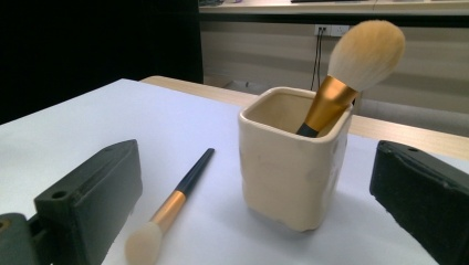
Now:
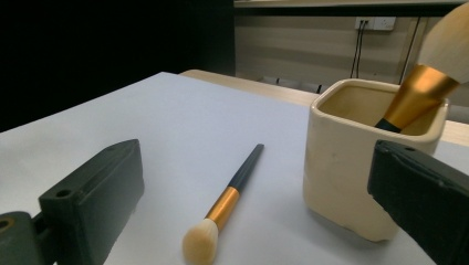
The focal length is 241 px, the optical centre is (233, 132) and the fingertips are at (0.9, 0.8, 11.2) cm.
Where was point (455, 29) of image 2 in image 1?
[347, 47]
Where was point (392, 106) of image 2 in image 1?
[310, 112]
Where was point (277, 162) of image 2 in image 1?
[225, 165]
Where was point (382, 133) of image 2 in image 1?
[291, 136]
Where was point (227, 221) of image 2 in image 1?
[172, 223]
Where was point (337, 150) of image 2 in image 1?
[261, 153]
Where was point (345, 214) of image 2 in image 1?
[276, 210]
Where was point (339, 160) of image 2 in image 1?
[264, 162]
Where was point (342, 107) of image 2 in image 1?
[274, 113]
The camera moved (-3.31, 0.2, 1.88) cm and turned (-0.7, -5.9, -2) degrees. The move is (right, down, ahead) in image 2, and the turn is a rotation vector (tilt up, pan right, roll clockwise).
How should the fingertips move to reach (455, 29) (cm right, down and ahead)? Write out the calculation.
Match in image 1: (347, 47)
Lens distortion: small
Corrected for the turn = (347, 47) rotated by (0.7, 5.9, 2) degrees = (383, 43)
Shift in x = 383 - 455 = -72 px
Pixels from centre = 383 - 233 = 150 px
Depth = (focal length * move right - pixels from centre * move ahead) / shift = (241 * (-3.31) - 150 * 1.88) / (-72) = (-797.71 - 282) / (-72) = -1079.71 / (-72) = 15.0 cm
Right of the camera = (x - centre x) * depth / focal length = (455 - 233) * 15.0 / 241 = 13.8 cm
Down from the camera = (y - centre y) * depth / focal length = (29 - 132) * 15.0 / 241 = -6.4 cm
Offset = (right, down, depth) - fingertips = (13.8, -6.4, 15.0) - (0.9, 0.8, 11.2) = (12.9, -7.2, 3.8) cm
If I closed now, would that point be between the fingertips? no
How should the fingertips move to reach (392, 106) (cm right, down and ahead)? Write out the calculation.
Match in image 1: (310, 112)
Lens distortion: small
Corrected for the turn = (310, 112) rotated by (0.7, 5.9, 2) degrees = (339, 111)
Shift in x = 339 - 392 = -53 px
Pixels from centre = 339 - 233 = 106 px
Depth = (focal length * move right - pixels from centre * move ahead) / shift = (241 * (-3.31) - 106 * 1.88) / (-53) = (-797.71 - 199.28) / (-53) = -996.99 / (-53) = 18.8 cm
Right of the camera = (x - centre x) * depth / focal length = (392 - 233) * 18.8 / 241 = 12.4 cm
Down from the camera = (y - centre y) * depth / focal length = (106 - 132) * 18.8 / 241 = -2.0 cm
Offset = (right, down, depth) - fingertips = (12.4, -2.0, 18.8) - (0.9, 0.8, 11.2) = (11.5, -2.8, 7.6) cm
If I closed now, would that point be between the fingertips? no
